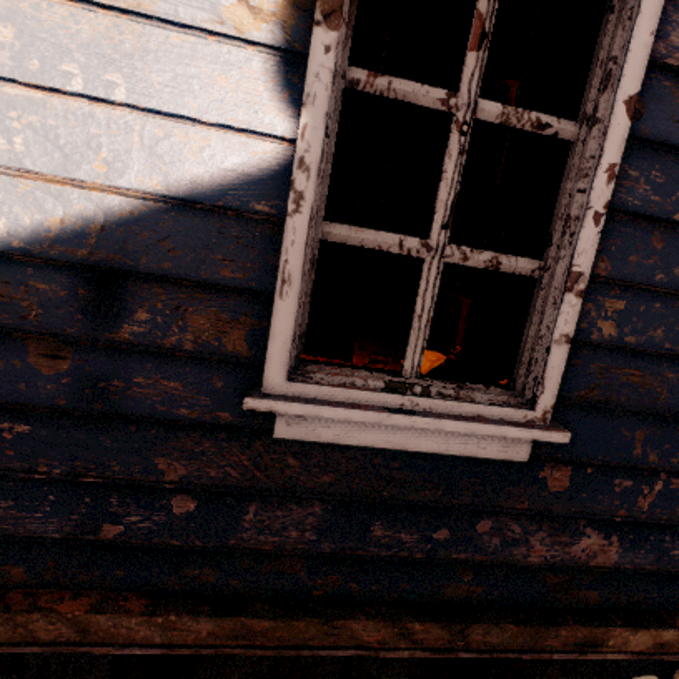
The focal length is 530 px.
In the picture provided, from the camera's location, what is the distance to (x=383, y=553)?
1819 millimetres

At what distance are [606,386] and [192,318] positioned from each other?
137 cm

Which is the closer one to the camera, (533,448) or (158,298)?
(158,298)

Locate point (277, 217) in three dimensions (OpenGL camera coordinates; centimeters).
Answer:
(-17, 34, -151)

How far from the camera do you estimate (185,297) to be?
5.10 feet

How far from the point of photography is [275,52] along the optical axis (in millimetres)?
1422

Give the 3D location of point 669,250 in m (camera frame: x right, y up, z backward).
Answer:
(1.08, 0.29, -1.67)

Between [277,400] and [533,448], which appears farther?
[533,448]

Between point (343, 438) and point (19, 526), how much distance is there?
1.00 m

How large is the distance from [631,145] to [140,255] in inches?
58.6

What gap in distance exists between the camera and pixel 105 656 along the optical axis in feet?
6.35

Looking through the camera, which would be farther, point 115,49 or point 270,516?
point 270,516

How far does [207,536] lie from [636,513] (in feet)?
5.04

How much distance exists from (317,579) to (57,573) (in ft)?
2.67

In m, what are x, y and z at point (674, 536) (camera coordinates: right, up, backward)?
(1.30, -0.76, -1.96)

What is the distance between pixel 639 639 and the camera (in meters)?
1.93

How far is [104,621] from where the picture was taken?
1657 millimetres

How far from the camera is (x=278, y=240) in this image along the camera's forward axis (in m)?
1.54

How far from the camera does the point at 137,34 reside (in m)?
1.39

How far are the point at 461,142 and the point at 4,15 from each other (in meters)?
1.21

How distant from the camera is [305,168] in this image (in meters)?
1.46
